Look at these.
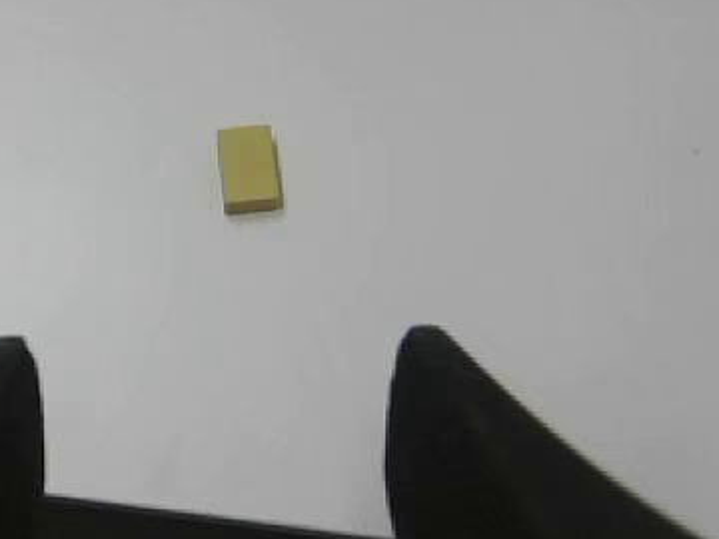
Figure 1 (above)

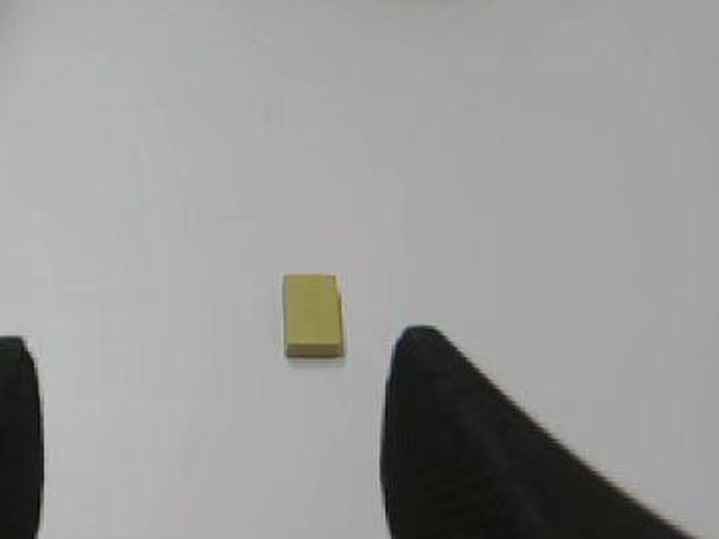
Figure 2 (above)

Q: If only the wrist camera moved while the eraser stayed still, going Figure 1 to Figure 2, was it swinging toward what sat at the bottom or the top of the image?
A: The top.
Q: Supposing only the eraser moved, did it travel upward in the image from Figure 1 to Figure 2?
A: No.
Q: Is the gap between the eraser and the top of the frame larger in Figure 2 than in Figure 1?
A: Yes.
